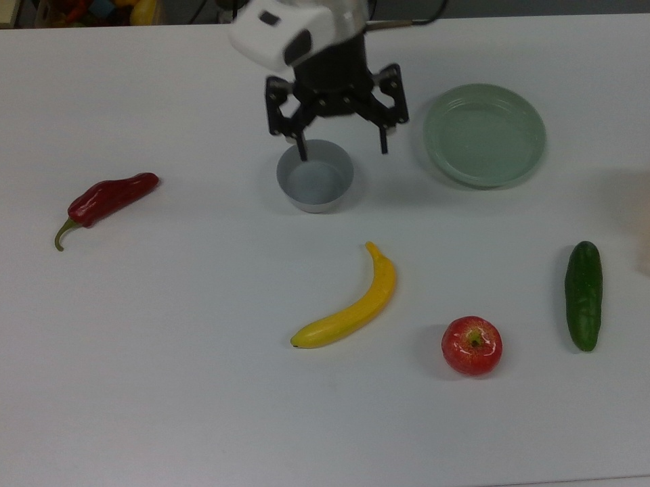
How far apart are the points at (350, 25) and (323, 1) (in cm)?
3.7
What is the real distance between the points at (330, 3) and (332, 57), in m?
0.057
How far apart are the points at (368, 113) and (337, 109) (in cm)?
3.3
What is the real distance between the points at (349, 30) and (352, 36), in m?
0.025
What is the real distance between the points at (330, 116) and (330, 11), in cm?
14.7
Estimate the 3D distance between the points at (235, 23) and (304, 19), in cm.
6.5
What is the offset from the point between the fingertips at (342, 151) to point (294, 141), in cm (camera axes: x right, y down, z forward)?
-5.2, -0.8, -2.2
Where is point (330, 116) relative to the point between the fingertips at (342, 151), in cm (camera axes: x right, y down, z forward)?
-1.1, -2.9, -5.3
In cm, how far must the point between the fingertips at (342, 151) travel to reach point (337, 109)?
7.2
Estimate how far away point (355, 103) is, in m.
0.621
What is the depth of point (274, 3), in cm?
51.8
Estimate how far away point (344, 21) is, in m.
0.526
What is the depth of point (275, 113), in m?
0.637
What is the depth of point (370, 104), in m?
0.643
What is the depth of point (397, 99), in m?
0.625
